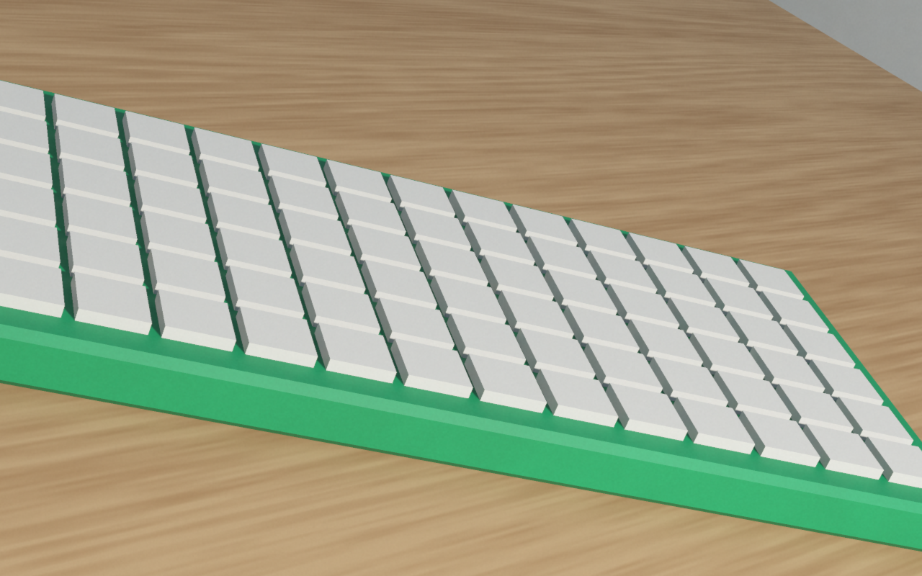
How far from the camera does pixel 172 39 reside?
1.983 feet

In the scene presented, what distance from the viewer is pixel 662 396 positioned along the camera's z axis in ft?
1.52

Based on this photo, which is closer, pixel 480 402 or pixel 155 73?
pixel 480 402

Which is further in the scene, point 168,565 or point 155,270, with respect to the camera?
point 155,270

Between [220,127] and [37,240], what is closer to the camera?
[37,240]

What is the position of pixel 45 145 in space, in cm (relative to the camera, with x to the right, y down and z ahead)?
(-10.2, -3.5, 46.1)

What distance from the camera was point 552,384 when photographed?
0.45m

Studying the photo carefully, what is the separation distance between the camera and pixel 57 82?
54.1 cm

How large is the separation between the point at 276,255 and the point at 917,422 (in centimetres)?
20.9

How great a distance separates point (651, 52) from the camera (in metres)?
0.80

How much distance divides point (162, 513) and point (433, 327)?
100 mm

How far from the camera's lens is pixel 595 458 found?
438 millimetres

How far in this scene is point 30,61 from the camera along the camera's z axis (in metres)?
0.55

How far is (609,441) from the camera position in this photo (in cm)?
43.9

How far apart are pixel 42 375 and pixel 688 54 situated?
47.5 cm

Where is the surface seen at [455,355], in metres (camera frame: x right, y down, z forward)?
(-0.001, 0.016, 0.443)

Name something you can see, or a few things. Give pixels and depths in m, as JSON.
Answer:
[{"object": "keyboard", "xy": [429, 325], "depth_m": 0.451}]

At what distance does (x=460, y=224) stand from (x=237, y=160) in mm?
66
